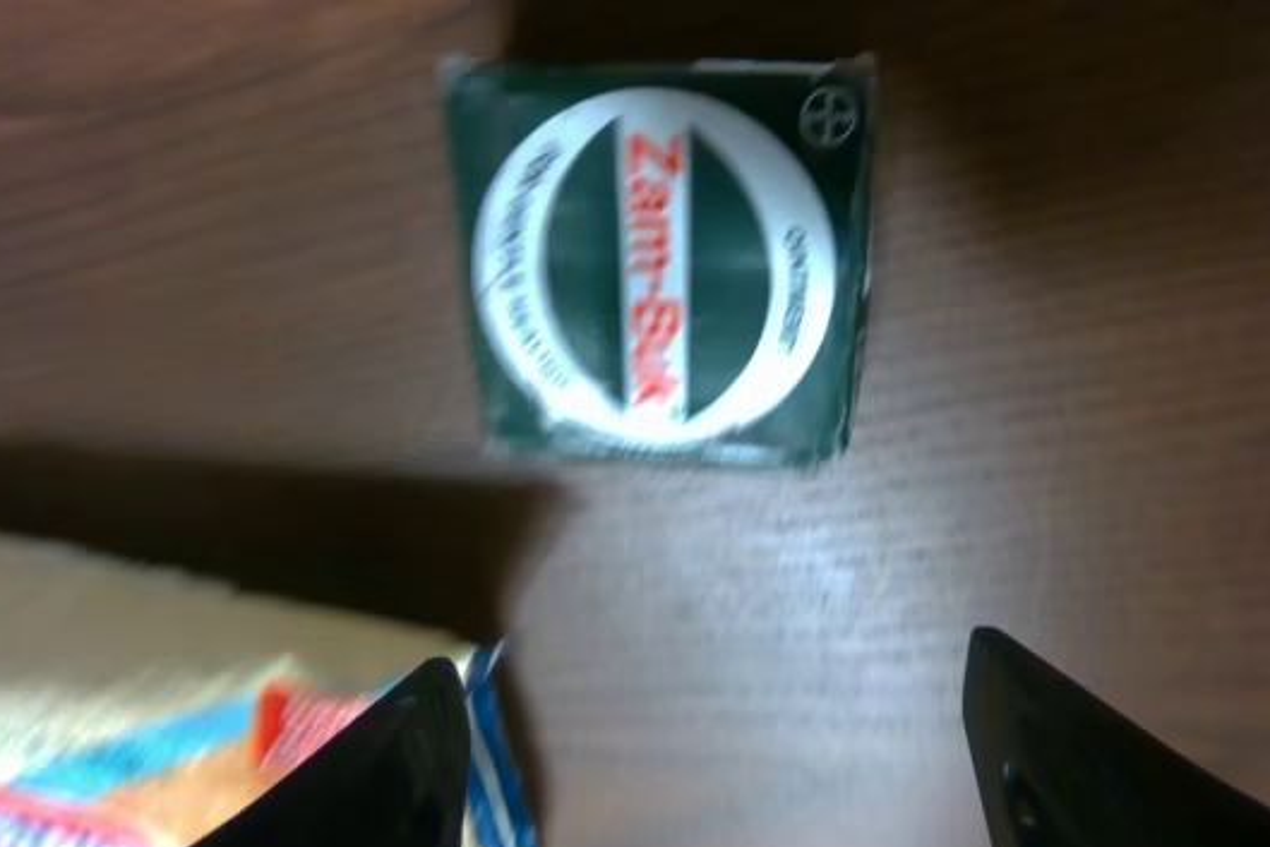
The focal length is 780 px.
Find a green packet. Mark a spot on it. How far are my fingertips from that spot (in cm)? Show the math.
Where the fingertips would meet: at (692, 714), depth ≈ 9.5 cm
Green packet: at (666, 181), depth ≈ 11.3 cm
Forward = object depth − fingertip depth = 11.3 − 9.5 = 1.8 cm
Right of the fingertips ≈ -0.4 cm
Down from the fingertips ≈ -7.1 cm
Distance = √(forward² + right² + down²) = √(1.8² + (-0.4)² + (-7.1)²) = 7.3 cm
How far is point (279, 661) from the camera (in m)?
0.145
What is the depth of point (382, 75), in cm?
13.7
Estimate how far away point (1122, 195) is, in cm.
12.7
